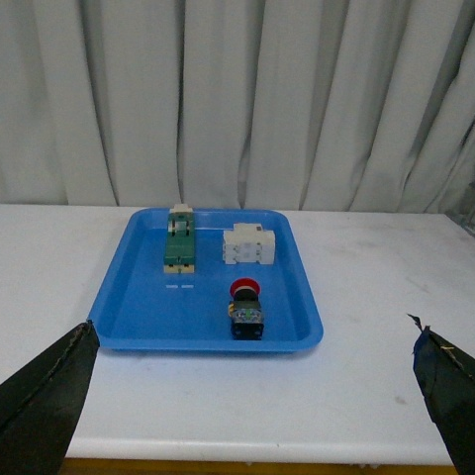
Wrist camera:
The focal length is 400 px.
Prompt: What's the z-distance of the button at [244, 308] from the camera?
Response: 0.464 metres

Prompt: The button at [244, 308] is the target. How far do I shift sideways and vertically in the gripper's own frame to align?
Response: right: 0.027 metres, down: 0.229 metres

